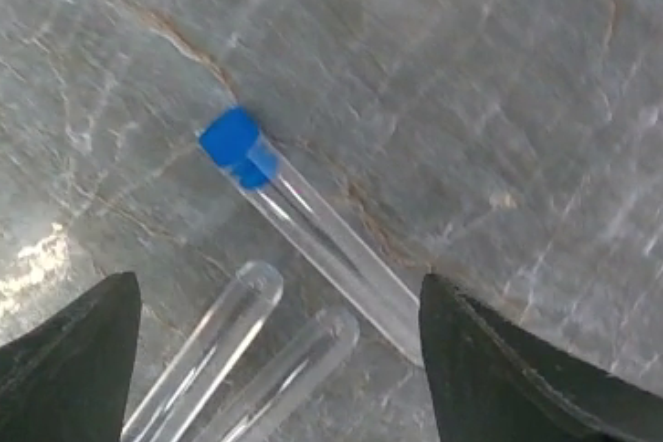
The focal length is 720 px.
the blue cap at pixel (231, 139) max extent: 0.018m.
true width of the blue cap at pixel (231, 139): 0.011m.
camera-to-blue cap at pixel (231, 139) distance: 0.159m.
